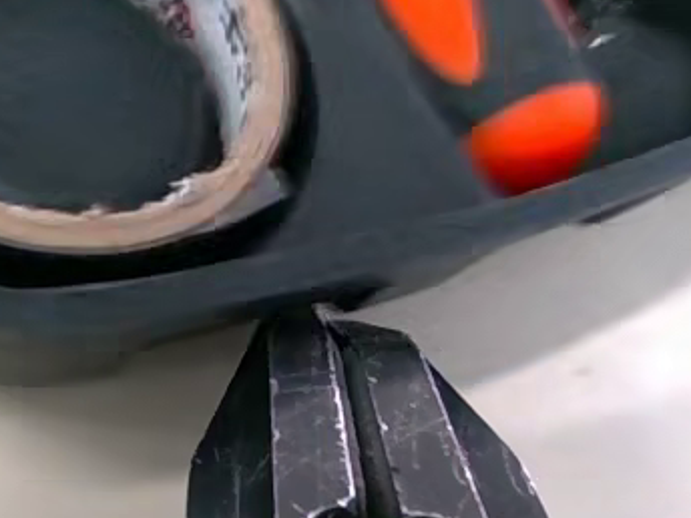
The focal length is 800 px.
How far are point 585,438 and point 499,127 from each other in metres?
0.046

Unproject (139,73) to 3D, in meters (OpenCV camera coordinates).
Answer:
(-0.027, -0.024, 0.103)

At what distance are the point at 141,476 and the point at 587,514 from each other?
0.199 ft

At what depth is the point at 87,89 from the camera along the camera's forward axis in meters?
0.100

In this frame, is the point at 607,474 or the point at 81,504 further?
the point at 607,474

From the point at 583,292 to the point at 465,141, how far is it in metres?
0.035

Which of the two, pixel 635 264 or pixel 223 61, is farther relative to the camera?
pixel 635 264

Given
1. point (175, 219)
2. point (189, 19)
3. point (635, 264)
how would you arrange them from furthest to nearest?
1. point (635, 264)
2. point (189, 19)
3. point (175, 219)

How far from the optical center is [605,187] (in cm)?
10.2

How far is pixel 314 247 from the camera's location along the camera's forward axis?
0.082 m

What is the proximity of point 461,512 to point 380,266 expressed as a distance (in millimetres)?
30

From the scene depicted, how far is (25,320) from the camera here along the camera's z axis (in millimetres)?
70

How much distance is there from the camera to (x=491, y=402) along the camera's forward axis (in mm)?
114

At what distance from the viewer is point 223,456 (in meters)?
0.068

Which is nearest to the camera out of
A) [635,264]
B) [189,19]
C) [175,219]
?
[175,219]

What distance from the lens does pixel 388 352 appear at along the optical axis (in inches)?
3.23

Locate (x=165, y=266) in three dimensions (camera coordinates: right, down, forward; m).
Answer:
(-0.020, 0.001, 0.086)

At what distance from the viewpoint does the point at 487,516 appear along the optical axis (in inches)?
2.48

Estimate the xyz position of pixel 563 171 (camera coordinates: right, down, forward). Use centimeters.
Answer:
(3.0, -1.2, 11.5)

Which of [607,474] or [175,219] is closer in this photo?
[175,219]

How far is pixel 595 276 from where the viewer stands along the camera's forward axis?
13.1 centimetres
